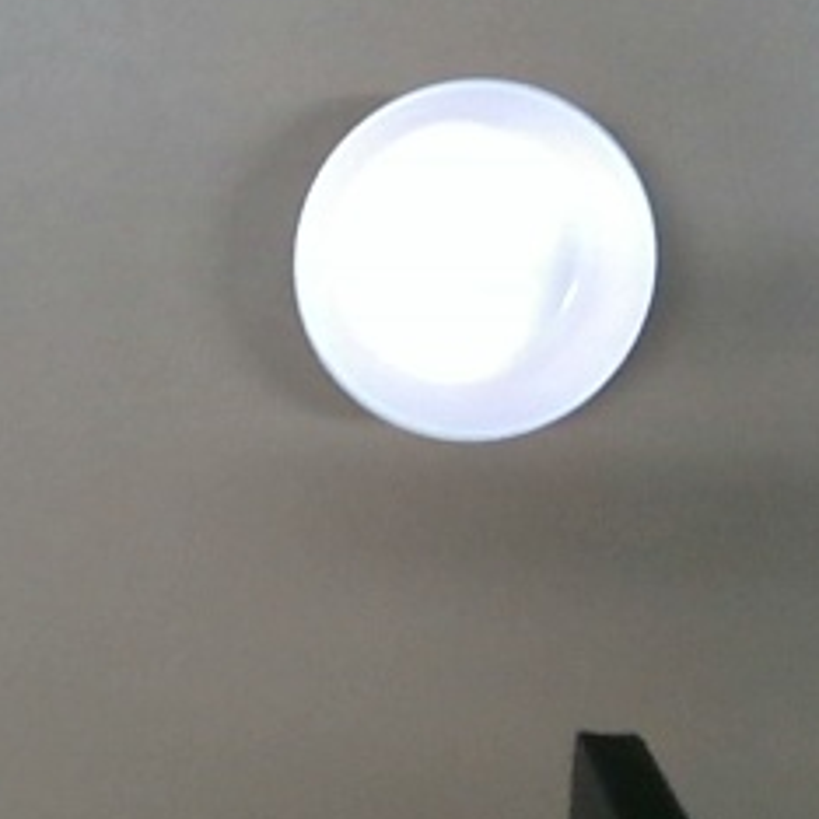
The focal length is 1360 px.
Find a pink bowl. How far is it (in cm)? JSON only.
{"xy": [477, 264], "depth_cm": 48.7}
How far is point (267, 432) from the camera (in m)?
0.505
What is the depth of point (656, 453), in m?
0.499
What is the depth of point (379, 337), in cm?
48.6
